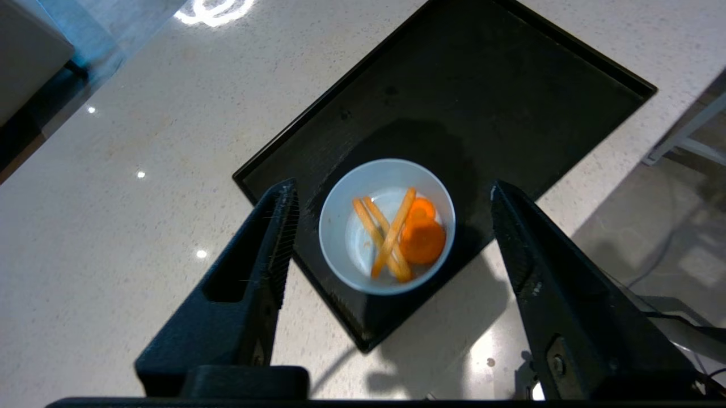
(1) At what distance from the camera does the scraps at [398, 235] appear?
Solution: approximately 34.9 cm
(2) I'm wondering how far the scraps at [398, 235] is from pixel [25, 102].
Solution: approximately 214.4 cm
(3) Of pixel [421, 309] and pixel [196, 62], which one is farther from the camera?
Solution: pixel [196, 62]
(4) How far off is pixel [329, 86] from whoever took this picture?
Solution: approximately 44.9 cm
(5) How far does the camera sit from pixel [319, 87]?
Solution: approximately 45.2 cm
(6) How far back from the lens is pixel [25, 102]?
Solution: approximately 168.7 cm
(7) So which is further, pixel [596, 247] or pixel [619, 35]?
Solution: pixel [596, 247]
